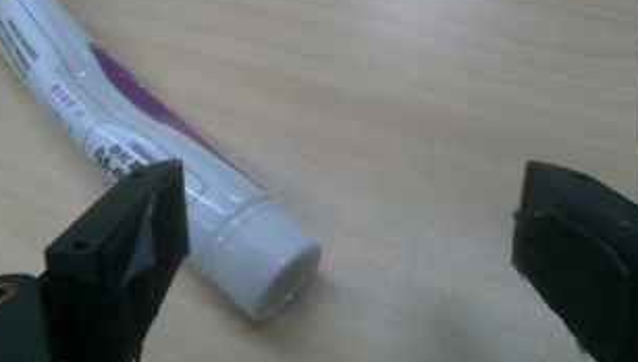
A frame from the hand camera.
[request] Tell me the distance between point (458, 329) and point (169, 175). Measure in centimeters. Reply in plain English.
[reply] 9.7cm or so.
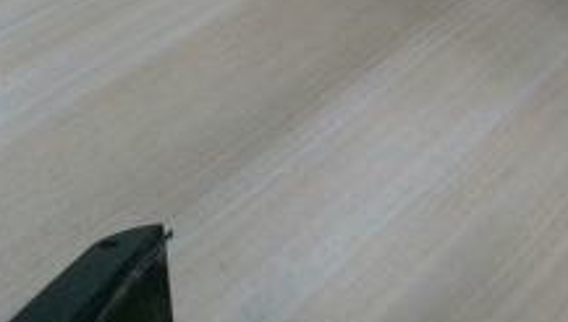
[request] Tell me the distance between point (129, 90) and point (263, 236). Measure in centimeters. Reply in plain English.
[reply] 5.7cm or so.
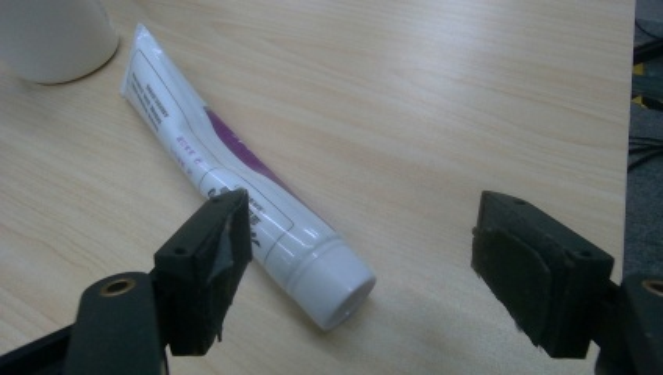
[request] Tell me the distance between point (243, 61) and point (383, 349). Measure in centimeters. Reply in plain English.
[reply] 19.4cm or so.
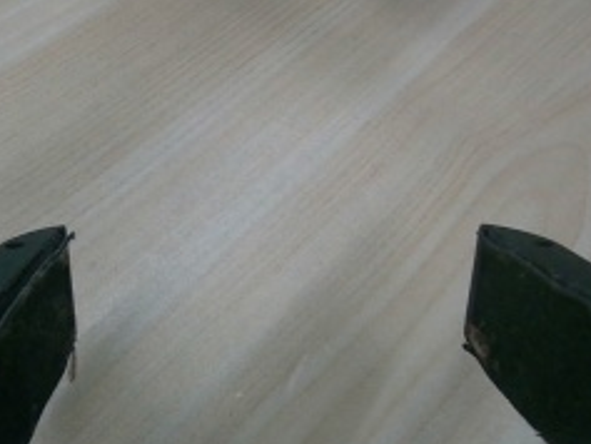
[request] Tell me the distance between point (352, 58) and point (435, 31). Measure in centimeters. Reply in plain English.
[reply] 3.2cm or so.
